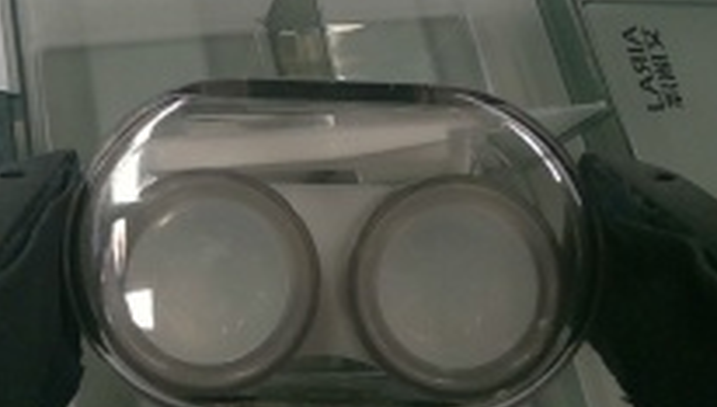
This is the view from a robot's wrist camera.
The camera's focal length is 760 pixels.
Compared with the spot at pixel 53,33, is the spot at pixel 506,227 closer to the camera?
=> Yes
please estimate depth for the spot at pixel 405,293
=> Approximately 0.078 m
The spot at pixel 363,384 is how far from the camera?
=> Approximately 0.078 m
